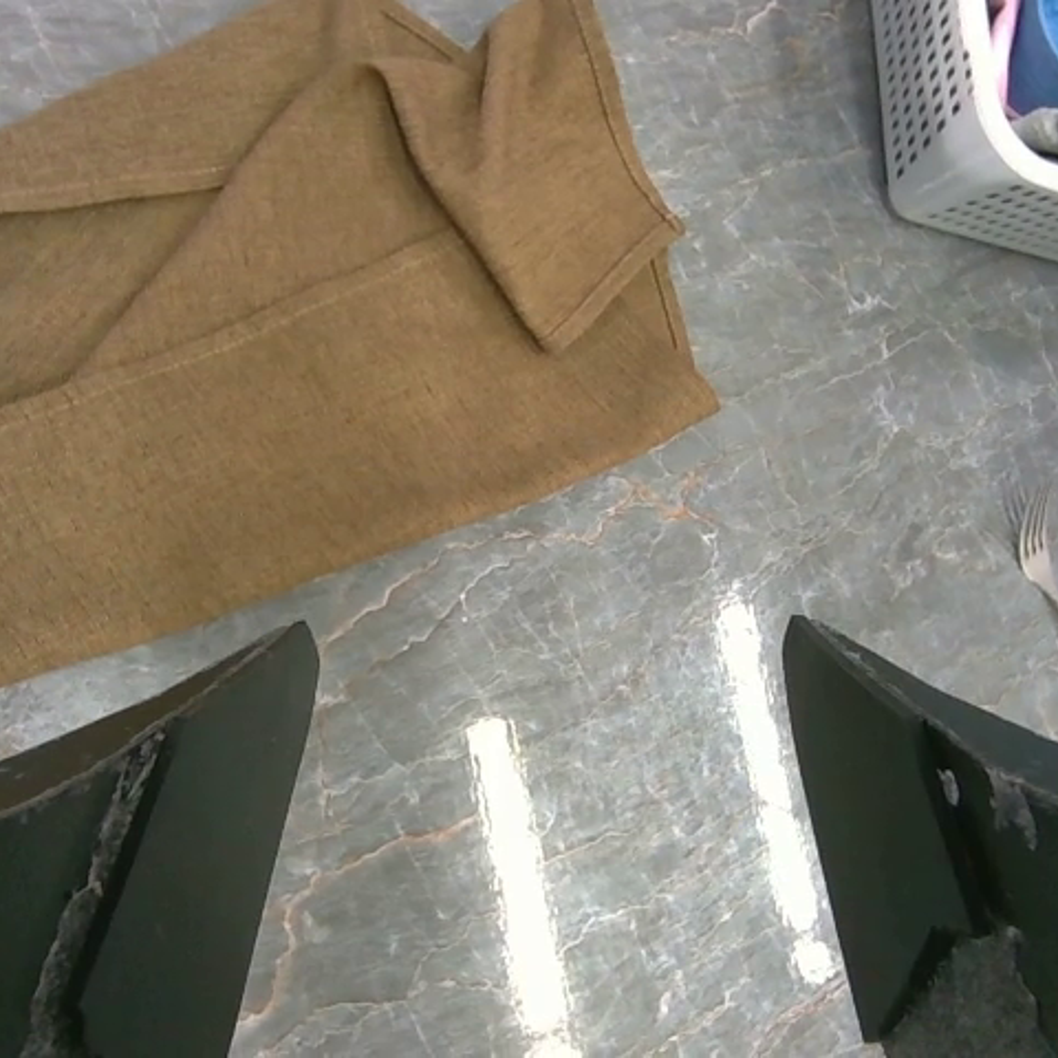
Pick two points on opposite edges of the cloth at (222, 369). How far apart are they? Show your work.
Real size ≈ 22.3 cm
Opposite edges: (115, 76), (301, 582)
Size in pixels = √((301 − 115)² + (582 − 76)²) = 539 px
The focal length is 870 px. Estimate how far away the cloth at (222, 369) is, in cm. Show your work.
Depth = focal length × real size ÷ size in pixels = 870 × 22.3 ÷ 539 = 36.0 cm
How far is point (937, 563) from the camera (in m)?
0.477
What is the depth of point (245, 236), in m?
0.358
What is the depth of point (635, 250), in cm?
41.9
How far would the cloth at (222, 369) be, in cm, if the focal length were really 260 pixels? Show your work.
Depth = focal length × real size ÷ size in pixels = 260 × 22.3 ÷ 539 = 10.8 cm
